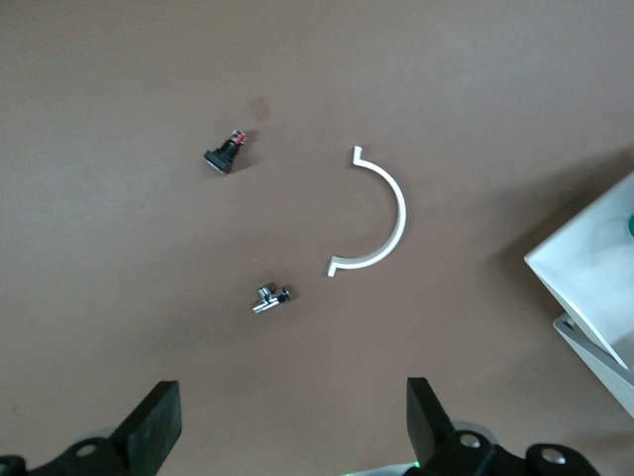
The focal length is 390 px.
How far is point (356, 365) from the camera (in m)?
0.632
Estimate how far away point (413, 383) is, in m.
0.141
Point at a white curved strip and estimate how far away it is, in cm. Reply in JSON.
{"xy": [344, 263], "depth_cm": 57.7}
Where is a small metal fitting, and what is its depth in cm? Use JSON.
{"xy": [269, 297], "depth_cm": 59.2}
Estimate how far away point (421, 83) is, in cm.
52.7
